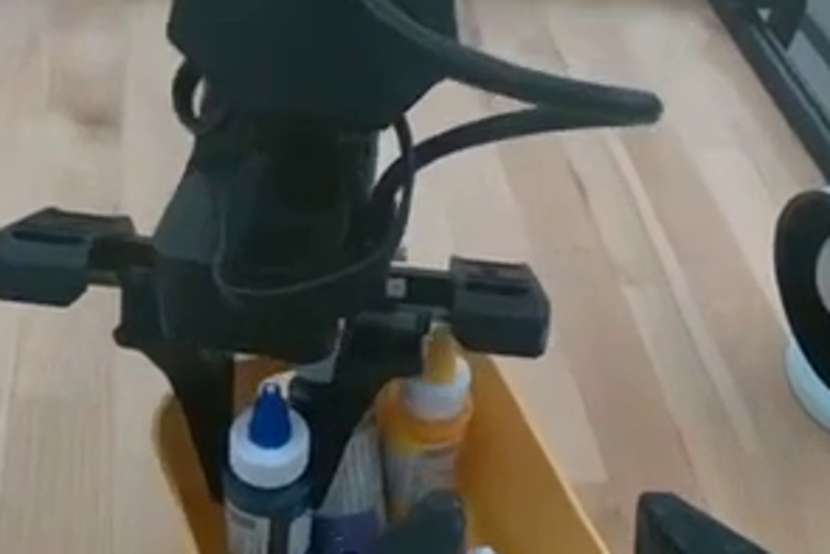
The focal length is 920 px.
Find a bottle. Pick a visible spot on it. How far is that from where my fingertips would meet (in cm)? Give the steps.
Where the fingertips would meet: pixel (561, 547), depth ≈ 10.9 cm
Bottle: pixel (265, 445), depth ≈ 32.0 cm
Ahead = object depth − fingertip depth = 32.0 − 10.9 = 21.1 cm
Right of the fingertips ≈ -8.2 cm
Down from the fingertips ≈ 0.1 cm
Distance = √(ahead² + right² + down²) = √(21.1² + (-8.2)² + 0.1²) = 22.6 cm
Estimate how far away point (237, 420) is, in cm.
32.5
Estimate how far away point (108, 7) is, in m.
0.64
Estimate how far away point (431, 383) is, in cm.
36.3
